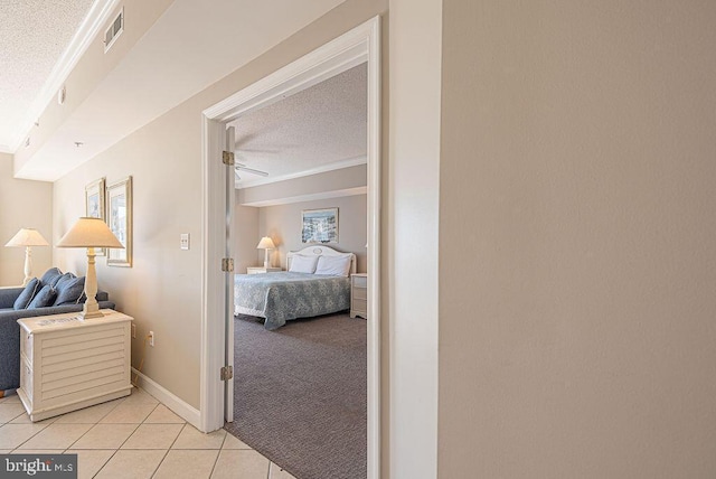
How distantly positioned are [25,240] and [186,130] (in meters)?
4.16

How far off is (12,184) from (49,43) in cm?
411

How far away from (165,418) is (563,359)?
2.73 meters

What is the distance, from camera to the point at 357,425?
2.34 m

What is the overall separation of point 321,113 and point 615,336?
3386 mm

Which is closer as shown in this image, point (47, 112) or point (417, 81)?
point (417, 81)

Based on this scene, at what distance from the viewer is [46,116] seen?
360 cm

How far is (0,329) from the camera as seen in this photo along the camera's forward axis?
2.71m

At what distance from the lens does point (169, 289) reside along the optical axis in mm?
2658

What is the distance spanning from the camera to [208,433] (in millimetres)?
2225

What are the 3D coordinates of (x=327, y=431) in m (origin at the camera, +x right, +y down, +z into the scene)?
(-0.20, 1.25, 2.27)

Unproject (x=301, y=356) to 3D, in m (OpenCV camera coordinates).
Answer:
(-0.61, 1.26, 3.77)

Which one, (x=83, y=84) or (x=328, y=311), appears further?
(x=328, y=311)

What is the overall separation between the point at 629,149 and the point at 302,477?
2.01 meters

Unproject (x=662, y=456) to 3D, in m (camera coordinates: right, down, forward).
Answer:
(0.43, 0.31, 0.50)

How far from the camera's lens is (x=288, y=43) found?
69.2 inches

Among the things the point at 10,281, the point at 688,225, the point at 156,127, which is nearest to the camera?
the point at 688,225

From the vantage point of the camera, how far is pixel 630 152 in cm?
53

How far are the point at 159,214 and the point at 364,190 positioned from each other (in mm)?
3672

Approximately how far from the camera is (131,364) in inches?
123

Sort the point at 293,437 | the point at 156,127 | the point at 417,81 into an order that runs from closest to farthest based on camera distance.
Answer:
the point at 417,81 < the point at 293,437 < the point at 156,127

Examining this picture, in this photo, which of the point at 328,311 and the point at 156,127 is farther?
the point at 328,311

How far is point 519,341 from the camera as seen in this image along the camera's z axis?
0.62 m
